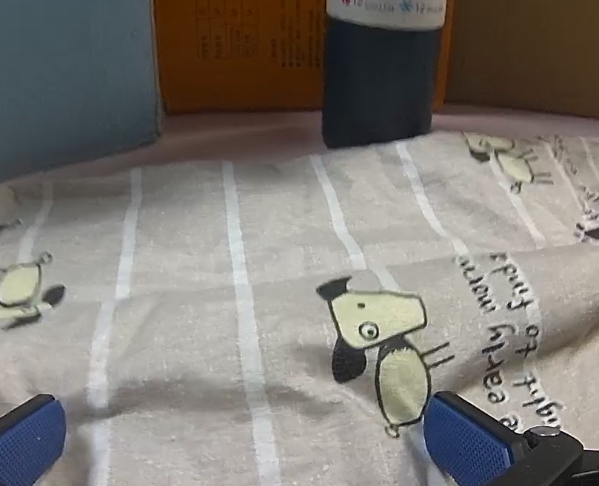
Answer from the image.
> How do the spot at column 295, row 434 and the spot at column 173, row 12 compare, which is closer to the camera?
the spot at column 295, row 434
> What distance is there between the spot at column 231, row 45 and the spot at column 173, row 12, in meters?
approx. 0.043 meters
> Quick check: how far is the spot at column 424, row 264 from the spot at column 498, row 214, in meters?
approx. 0.080 meters
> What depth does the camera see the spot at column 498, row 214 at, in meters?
approx. 0.252 meters
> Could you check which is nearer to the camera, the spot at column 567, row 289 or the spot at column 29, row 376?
the spot at column 29, row 376
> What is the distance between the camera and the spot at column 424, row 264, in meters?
approx. 0.194 meters
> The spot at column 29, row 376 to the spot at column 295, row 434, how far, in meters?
approx. 0.080 meters
